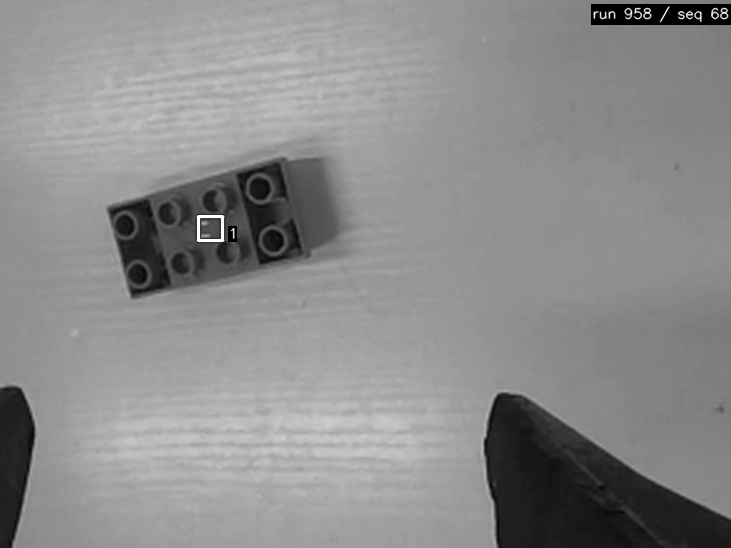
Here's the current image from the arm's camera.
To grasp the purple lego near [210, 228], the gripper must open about 31 mm.
